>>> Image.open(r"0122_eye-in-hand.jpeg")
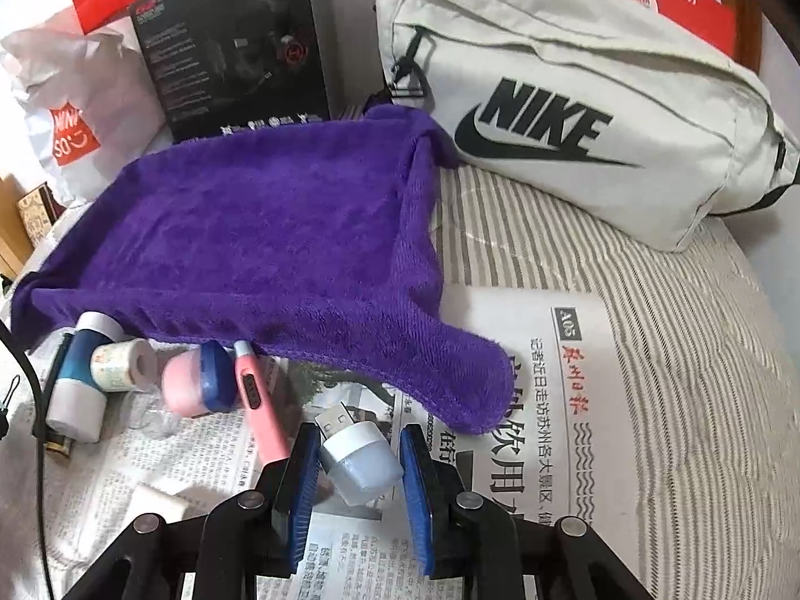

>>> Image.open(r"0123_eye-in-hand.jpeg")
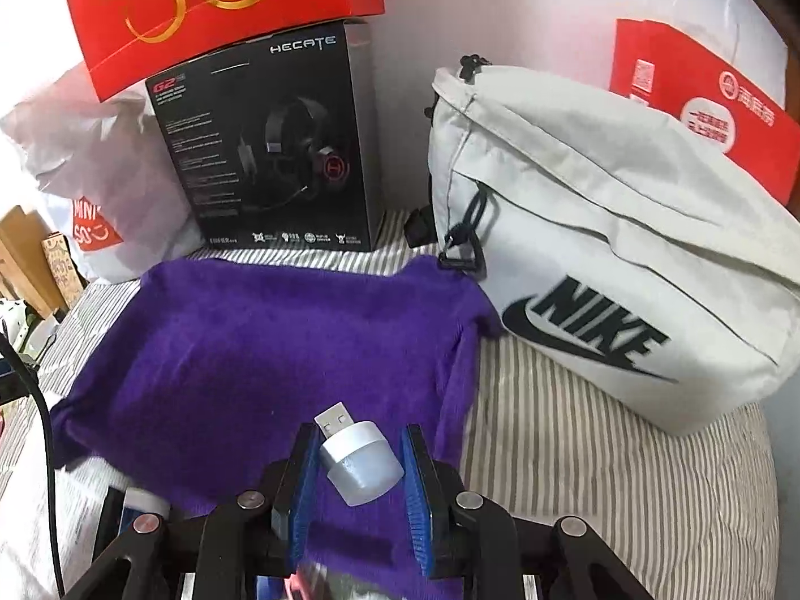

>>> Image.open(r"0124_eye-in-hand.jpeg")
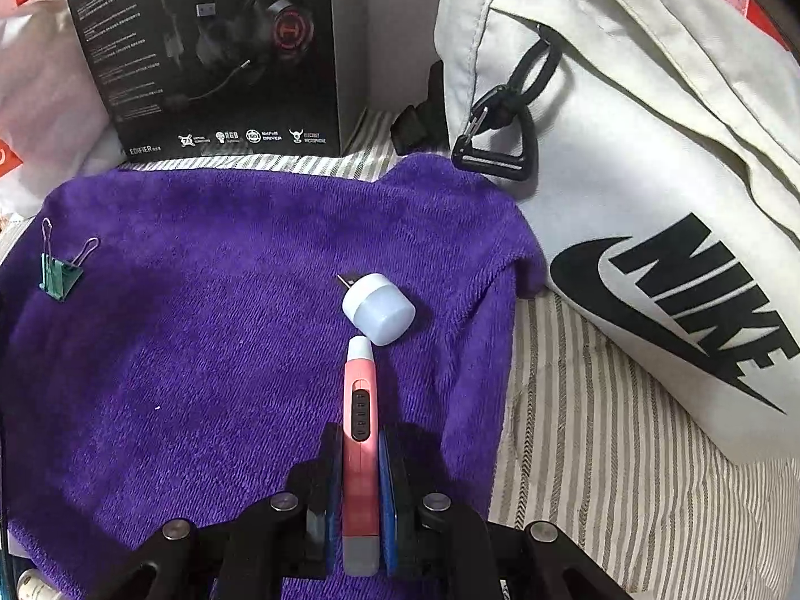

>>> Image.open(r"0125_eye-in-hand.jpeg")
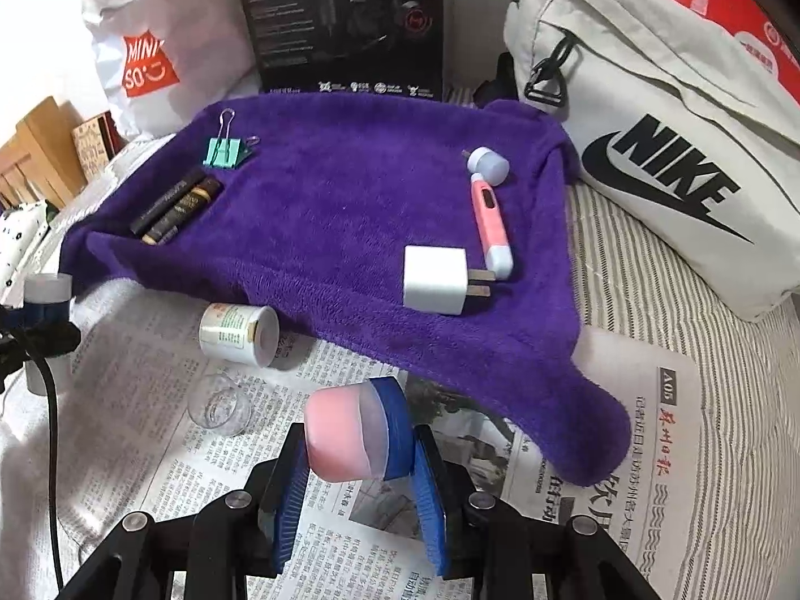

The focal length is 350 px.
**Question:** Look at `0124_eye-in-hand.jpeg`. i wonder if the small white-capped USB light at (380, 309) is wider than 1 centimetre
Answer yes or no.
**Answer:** Yes

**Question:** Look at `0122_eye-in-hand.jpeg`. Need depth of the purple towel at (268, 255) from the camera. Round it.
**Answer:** Maybe 22 centimetres.

